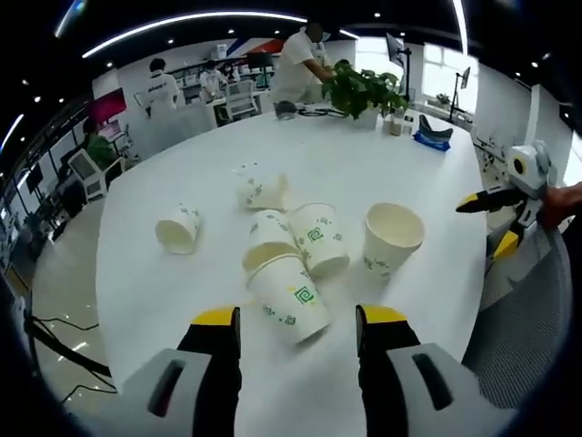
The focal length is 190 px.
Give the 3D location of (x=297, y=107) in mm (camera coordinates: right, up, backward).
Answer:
(14, 674, -1033)

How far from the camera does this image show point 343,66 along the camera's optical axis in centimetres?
65.9

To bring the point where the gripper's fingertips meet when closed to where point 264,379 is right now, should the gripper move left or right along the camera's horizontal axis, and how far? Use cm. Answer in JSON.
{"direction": "left", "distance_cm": 3.2}

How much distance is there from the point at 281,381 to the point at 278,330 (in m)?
0.067

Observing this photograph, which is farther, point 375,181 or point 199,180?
point 199,180

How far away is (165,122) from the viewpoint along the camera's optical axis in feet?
2.402

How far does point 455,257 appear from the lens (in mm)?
253

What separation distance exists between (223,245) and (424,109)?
4.017 m

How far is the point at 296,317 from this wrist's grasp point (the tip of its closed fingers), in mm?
59

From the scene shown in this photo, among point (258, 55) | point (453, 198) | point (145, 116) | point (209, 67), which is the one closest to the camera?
point (453, 198)

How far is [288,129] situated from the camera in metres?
0.766

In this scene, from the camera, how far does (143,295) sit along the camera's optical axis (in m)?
0.227

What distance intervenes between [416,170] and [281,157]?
1.335 ft

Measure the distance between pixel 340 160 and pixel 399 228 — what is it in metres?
0.353

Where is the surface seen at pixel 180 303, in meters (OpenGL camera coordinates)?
(-0.168, -0.123, -0.226)

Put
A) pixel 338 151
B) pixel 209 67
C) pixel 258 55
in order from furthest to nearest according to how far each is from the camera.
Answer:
pixel 209 67 → pixel 258 55 → pixel 338 151

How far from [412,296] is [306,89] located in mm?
1624

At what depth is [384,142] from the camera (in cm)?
64.5

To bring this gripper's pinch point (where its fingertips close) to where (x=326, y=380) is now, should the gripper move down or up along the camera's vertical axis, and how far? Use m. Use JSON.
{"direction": "down", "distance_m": 0.125}

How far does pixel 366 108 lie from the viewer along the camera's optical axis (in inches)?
27.61

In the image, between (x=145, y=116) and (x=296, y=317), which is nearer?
(x=296, y=317)

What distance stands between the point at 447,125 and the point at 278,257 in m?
1.898

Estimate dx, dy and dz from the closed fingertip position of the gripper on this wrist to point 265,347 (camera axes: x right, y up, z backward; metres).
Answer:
(-0.033, -0.099, -0.063)

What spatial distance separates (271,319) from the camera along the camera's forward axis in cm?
17.9

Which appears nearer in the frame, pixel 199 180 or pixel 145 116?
pixel 199 180

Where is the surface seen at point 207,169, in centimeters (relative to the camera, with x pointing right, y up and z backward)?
(-26.4, 14.9, -52.6)

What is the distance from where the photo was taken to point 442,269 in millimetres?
240
